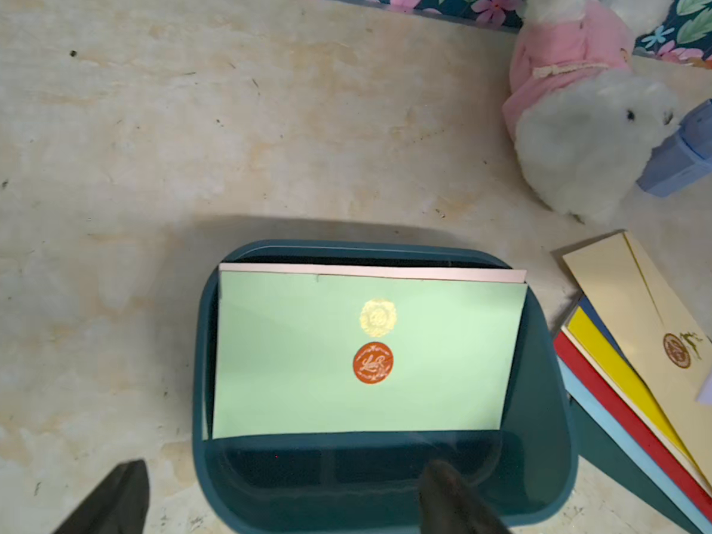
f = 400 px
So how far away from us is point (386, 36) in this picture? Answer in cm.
48.3

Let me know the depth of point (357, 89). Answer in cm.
43.5

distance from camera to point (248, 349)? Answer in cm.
24.3

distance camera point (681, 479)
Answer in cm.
38.5

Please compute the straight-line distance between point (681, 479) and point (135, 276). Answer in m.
0.471

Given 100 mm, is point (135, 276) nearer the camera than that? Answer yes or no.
no

